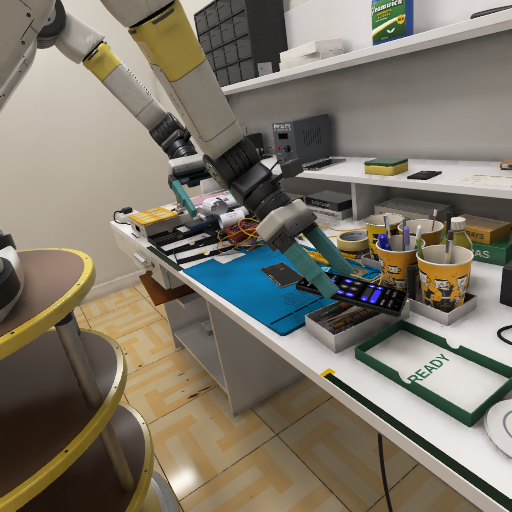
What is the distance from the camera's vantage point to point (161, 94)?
8.681 feet

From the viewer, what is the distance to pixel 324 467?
1.250m

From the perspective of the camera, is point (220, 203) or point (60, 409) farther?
point (220, 203)

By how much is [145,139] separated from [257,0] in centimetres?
163.8

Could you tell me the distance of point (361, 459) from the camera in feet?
4.120

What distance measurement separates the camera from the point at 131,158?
269.8cm

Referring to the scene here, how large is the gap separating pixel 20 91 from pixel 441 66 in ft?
7.703

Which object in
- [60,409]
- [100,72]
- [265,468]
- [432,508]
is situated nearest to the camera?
[60,409]

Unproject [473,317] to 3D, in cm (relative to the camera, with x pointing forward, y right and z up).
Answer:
(63.7, 36.6, -10.4)

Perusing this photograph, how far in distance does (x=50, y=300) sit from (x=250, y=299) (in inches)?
14.92

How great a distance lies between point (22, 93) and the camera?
2.275 metres

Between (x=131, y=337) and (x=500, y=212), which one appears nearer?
(x=500, y=212)

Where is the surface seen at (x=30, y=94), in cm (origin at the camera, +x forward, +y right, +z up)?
(229.7, -136.9, 98.1)

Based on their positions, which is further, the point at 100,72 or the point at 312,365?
the point at 100,72

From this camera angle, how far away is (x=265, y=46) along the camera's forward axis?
1344mm

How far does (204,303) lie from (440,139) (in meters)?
1.418

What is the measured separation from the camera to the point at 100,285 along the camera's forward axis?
9.118 feet

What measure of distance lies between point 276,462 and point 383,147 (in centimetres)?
110.3

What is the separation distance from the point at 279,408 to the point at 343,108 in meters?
1.153

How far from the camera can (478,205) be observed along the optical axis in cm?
99.3

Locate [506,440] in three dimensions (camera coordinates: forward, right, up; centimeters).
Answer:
(41.1, 27.2, -20.0)

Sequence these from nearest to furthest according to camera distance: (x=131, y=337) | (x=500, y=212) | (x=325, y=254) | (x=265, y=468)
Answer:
(x=325, y=254), (x=500, y=212), (x=265, y=468), (x=131, y=337)

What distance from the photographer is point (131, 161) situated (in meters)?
2.702
